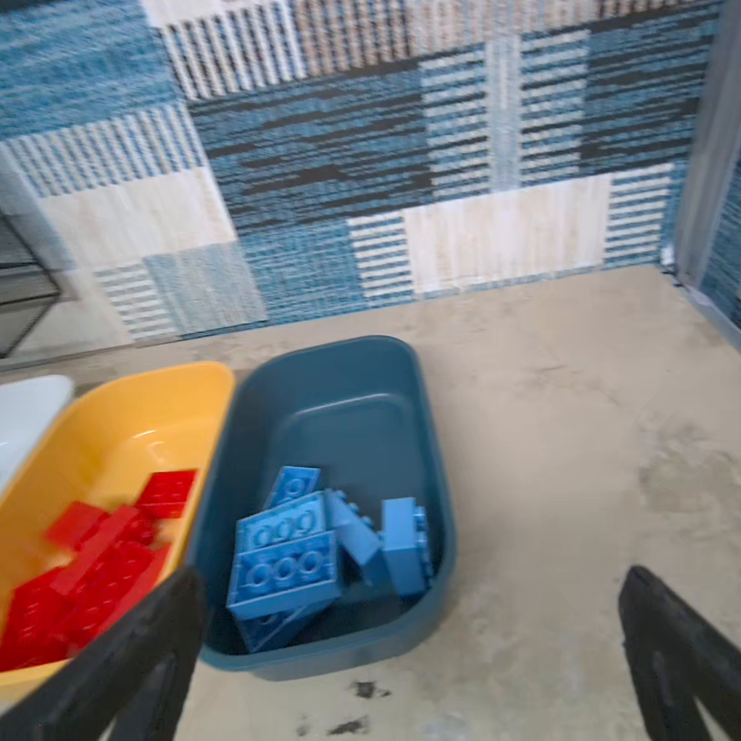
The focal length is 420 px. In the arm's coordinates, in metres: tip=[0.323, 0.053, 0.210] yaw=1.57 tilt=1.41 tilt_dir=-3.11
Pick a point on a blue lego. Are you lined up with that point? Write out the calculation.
Blue lego: at (404, 517)
Where the gripper would land if lowered straight down: below the picture
Offset right in the picture ≈ -0.027 m
Offset up in the picture ≈ 0.112 m
Picture right, in the arm's axes = (cos(yaw), sin(yaw)) = (cos(1.57), sin(1.57)) = (0.001, 1.000)
Picture up, in the arm's axes = (-sin(yaw), cos(yaw)) = (-1.000, 0.001)
Move = offset right · picture right + offset up · picture up = -0.027 · (0.001, 1.000) + 0.112 · (-1.000, 0.001) = (-0.112, -0.027) m
Target = tip + move = (0.323, 0.053) + (-0.112, -0.027) = (0.211, 0.026) m
Distance to move = √((-0.112)² + (-0.027)²) = 0.115 m
Lined up (within 0.02 m)? 0.115 ≥ 0.02, so no
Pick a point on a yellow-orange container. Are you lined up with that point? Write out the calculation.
Yellow-orange container: at (145, 426)
Where the gripper would land if lowered straight down: below the picture
Offset right in the picture ≈ -0.306 m
Offset up in the picture ≈ 0.265 m
Picture right, in the arm's axes = (cos(yaw), sin(yaw)) = (cos(1.57), sin(1.57)) = (0.001, 1.000)
Picture up, in the arm's axes = (-sin(yaw), cos(yaw)) = (-1.000, 0.001)
Move = offset right · picture right + offset up · picture up = -0.306 · (0.001, 1.000) + 0.265 · (-1.000, 0.001) = (-0.265, -0.306) m
Target = tip + move = (0.323, 0.053) + (-0.265, -0.306) = (0.058, -0.253) m
Distance to move = √((-0.265)² + (-0.306)²) = 0.405 m
Lined up (within 0.02 m)? 0.405 ≥ 0.02, so no
